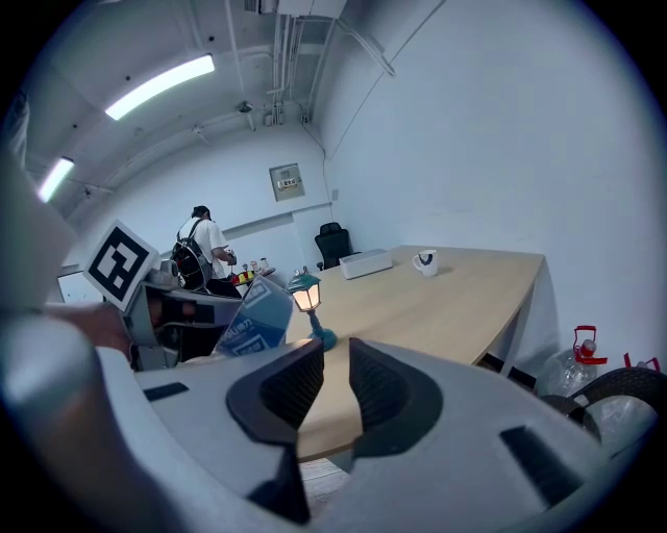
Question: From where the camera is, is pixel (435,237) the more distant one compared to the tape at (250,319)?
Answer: Yes.

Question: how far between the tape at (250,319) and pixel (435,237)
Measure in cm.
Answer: About 115.3cm.

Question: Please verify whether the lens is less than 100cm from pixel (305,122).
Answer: No.

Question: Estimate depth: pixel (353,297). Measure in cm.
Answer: About 59.1cm.

